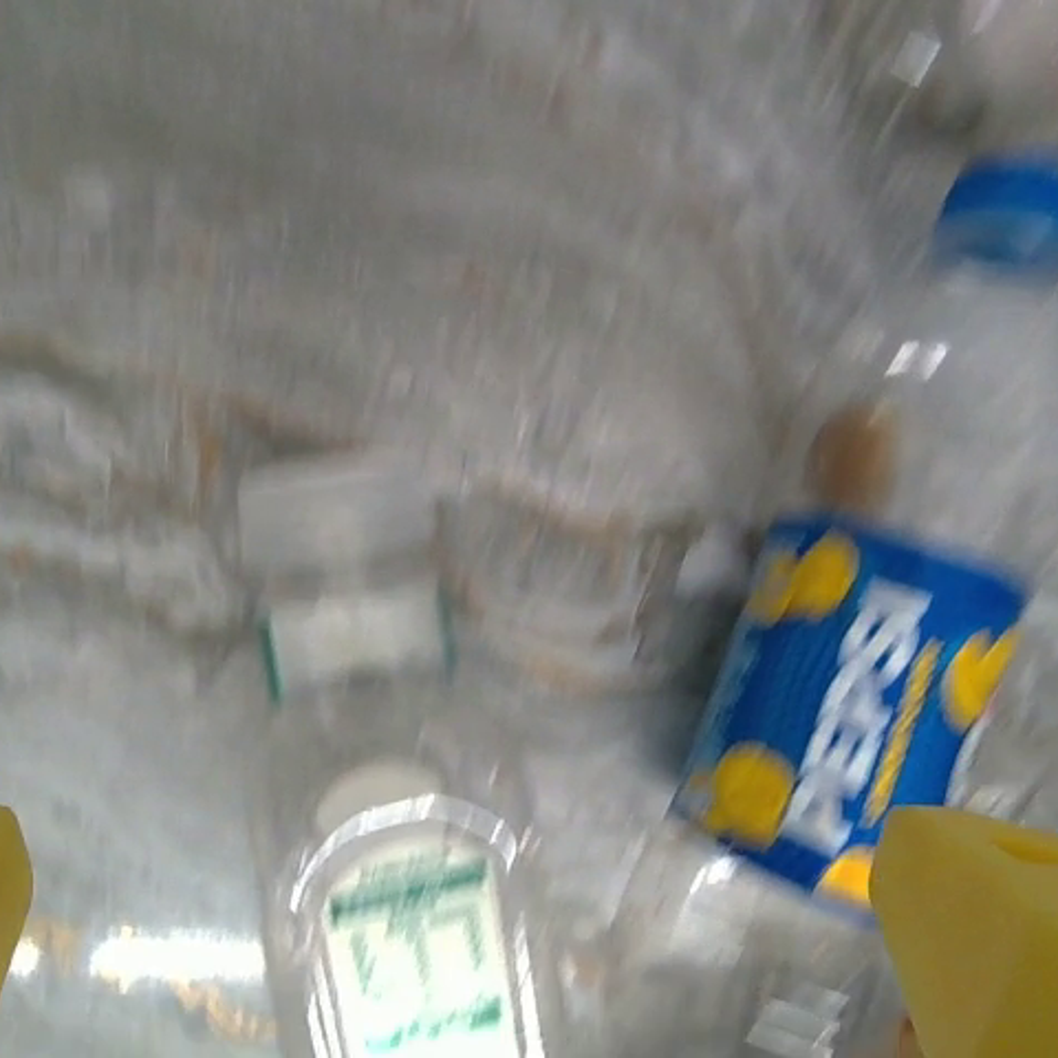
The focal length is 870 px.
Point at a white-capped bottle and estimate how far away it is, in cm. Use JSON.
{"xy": [408, 948], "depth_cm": 15.7}
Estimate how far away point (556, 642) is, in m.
0.221
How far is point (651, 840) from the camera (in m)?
0.227
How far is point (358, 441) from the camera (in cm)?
21.1
